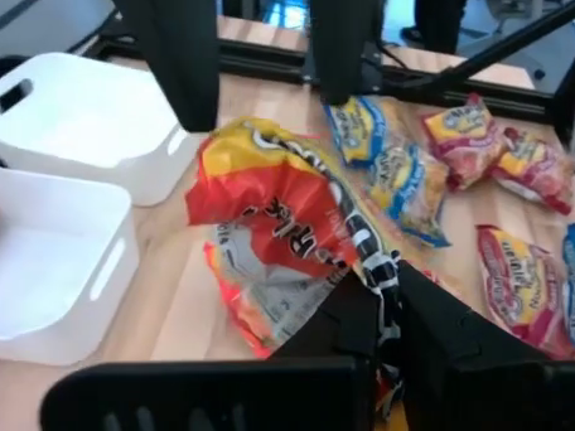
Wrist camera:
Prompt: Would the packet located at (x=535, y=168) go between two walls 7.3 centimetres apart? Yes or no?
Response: No.

